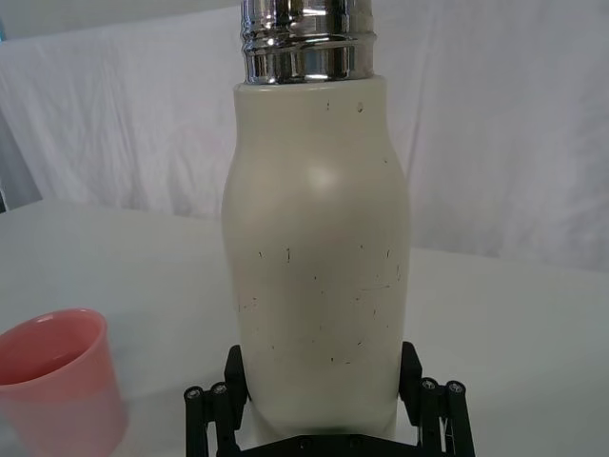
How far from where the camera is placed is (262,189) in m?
0.108

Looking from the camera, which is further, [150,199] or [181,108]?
[150,199]

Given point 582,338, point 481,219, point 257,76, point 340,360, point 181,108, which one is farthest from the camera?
point 181,108

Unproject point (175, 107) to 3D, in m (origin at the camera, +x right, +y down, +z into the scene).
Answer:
(-0.221, -0.213, 0.624)

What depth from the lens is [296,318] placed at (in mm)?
120

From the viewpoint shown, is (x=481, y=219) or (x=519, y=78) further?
(x=481, y=219)

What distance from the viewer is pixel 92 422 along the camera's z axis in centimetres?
22.4

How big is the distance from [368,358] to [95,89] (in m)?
0.751

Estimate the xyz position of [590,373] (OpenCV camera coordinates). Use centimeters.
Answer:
(21.5, 10.6, 28.2)

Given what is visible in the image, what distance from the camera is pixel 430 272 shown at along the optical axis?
1.423 feet

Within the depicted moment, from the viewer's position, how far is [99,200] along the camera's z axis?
79.5 centimetres

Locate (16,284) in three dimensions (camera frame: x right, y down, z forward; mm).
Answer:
(-361, 62, 460)

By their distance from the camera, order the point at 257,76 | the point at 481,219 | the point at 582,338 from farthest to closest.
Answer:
the point at 481,219
the point at 582,338
the point at 257,76

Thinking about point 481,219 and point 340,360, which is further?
point 481,219

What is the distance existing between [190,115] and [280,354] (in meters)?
0.574

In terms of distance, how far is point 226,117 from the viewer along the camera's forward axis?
591 mm

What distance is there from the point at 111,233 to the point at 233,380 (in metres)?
0.524

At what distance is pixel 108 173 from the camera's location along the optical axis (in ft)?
2.462

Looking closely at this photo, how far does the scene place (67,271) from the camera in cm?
48.4

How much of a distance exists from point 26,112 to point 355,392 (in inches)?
37.01

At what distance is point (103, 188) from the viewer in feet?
2.539

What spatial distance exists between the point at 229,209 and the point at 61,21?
2.970 feet

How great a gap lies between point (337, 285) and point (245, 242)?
0.031m
